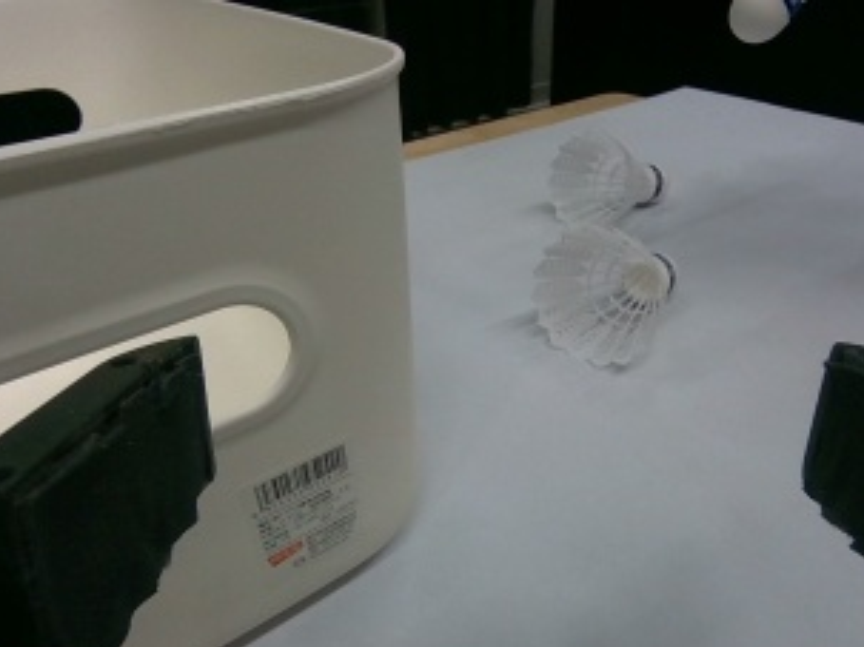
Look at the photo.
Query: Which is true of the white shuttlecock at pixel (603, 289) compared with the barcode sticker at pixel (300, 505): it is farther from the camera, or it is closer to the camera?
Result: farther
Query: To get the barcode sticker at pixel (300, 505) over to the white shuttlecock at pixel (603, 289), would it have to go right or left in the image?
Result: right
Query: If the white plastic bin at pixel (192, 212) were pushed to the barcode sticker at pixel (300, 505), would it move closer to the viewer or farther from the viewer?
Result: farther
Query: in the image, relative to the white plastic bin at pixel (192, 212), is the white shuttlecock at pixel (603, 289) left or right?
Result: right
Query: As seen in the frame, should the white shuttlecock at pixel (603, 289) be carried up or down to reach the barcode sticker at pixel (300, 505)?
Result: down
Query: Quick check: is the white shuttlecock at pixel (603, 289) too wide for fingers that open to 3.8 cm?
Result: Yes.
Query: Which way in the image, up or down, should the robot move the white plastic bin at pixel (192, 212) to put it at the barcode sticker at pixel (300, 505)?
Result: down
